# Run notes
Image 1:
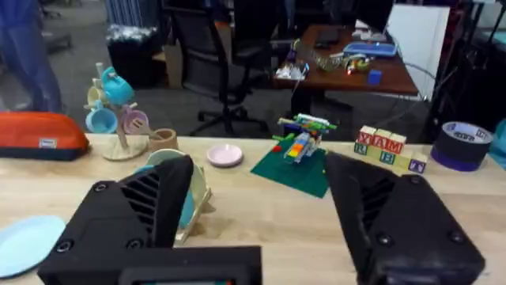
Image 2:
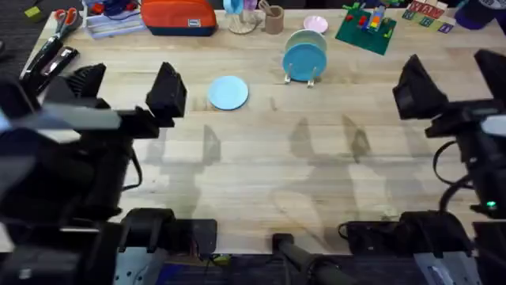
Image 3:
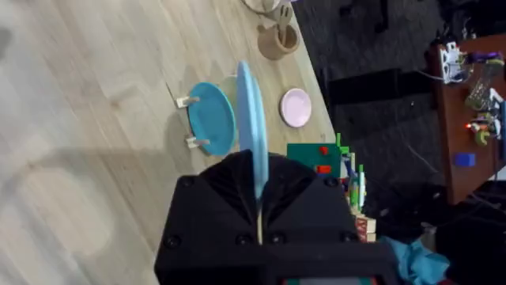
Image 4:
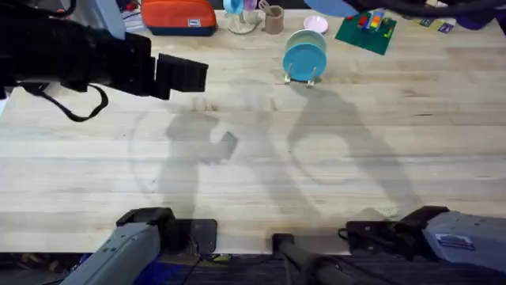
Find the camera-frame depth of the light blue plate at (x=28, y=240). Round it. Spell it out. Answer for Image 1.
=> forty-six centimetres
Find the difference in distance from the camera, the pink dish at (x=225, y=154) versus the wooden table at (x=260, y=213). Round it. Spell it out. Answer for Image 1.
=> fifteen centimetres
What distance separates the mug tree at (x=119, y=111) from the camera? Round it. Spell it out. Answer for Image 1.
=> sixty-three centimetres
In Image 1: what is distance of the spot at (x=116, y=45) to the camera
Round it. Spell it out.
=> three hundred fifteen centimetres
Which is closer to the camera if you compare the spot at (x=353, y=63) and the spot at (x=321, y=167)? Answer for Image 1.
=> the spot at (x=321, y=167)
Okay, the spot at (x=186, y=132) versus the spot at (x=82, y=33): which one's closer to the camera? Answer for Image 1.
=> the spot at (x=186, y=132)
